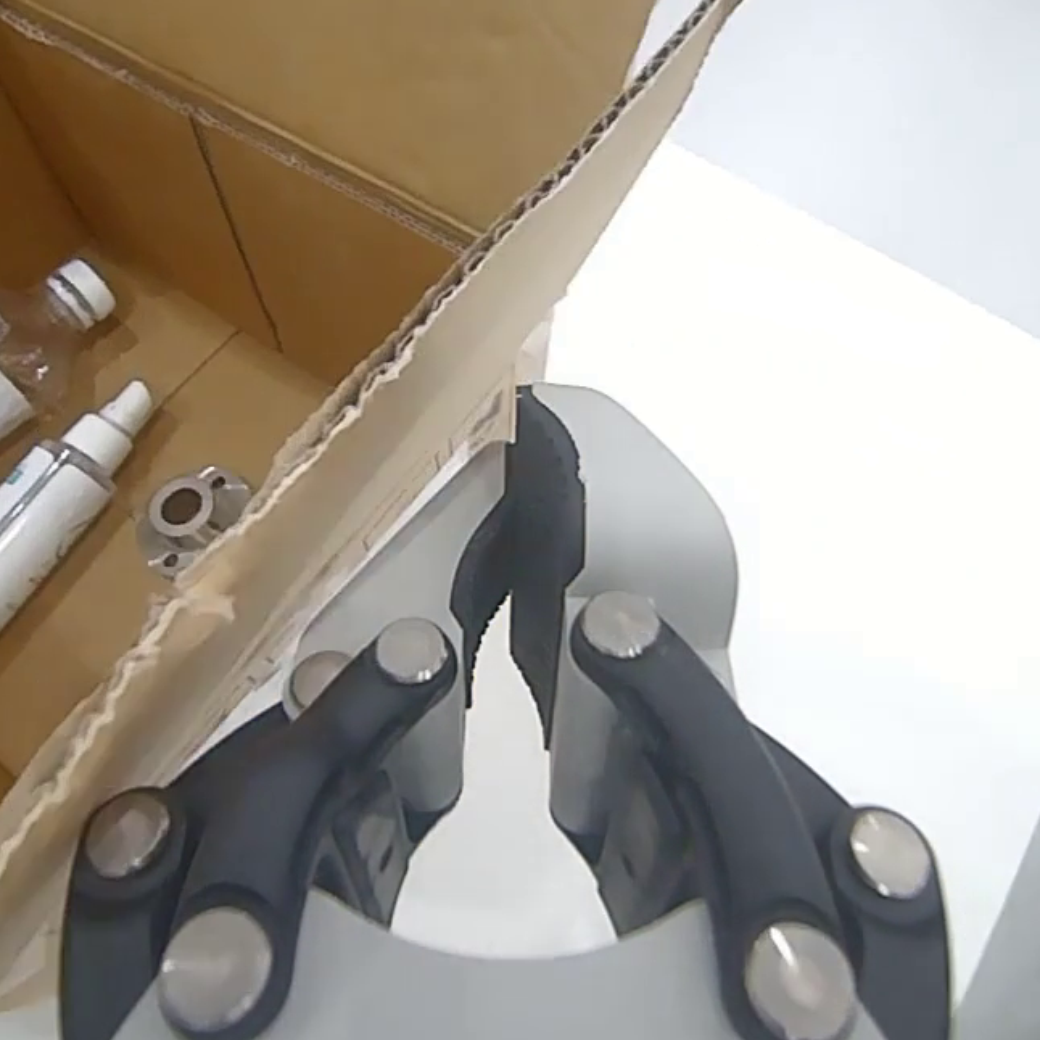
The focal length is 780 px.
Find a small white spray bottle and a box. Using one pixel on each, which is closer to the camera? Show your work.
Small white spray bottle: pixel (20, 532), depth ≈ 33.1 cm
Box: pixel (285, 18), depth ≈ 24.2 cm
Depths: 24.2 < 33.1
Closer: box
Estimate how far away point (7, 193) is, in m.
0.383
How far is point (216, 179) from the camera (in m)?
0.308
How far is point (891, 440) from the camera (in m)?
0.398
